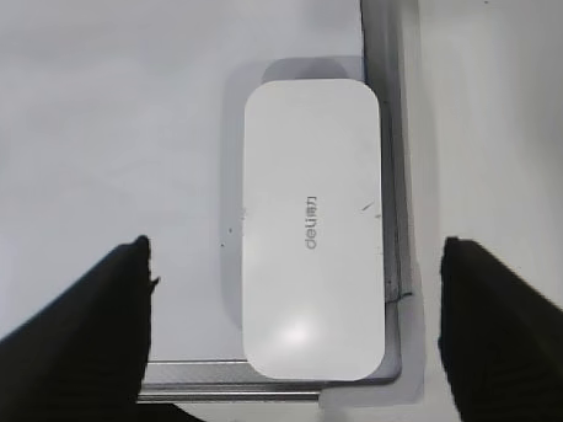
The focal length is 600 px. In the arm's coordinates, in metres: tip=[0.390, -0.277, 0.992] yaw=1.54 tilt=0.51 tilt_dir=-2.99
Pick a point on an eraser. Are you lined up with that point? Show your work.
Eraser: pixel (310, 230)
Where the gripper would land: (319, 235)
Gap right in the image ~ -0.004 m
Gap up in the image ~ 0.002 m
Image right, in the arm's axes = (cos(yaw), sin(yaw)) = (cos(1.54), sin(1.54)) = (0.031, 1.000)
Image up, in the arm's axes = (-sin(yaw), cos(yaw)) = (-1.000, 0.031)
Move = gap right * image right + gap up * image up = -0.004 * (0.031, 1.000) + 0.002 * (-1.000, 0.031) = (-0.002, -0.004) m
Target = tip + move = (0.390, -0.277) + (-0.002, -0.004) = (0.388, -0.281) m
Distance to move = sqrt((-0.002)**2 + (-0.004)**2) = 0.004 m
Lined up (within 0.02 m)? 0.004 < 0.02, so yes
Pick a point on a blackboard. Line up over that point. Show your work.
Blackboard: pixel (314, 153)
Where the gripper would land: (319, 235)
Gap right in the image ~ -0.002 m
Gap up in the image ~ 0.036 m
Image right, in the arm's axes = (cos(yaw), sin(yaw)) = (cos(1.54), sin(1.54)) = (0.031, 1.000)
Image up, in the arm's axes = (-sin(yaw), cos(yaw)) = (-1.000, 0.031)
Move = gap right * image right + gap up * image up = -0.002 * (0.031, 1.000) + 0.036 * (-1.000, 0.031) = (-0.036, -0.001) m
Target = tip + move = (0.390, -0.277) + (-0.036, -0.001) = (0.354, -0.278) m
Distance to move = sqrt((-0.036)**2 + (-0.001)**2) = 0.036 m
Lined up before the move (within 0.02 m)? 0.036 >= 0.02, so no
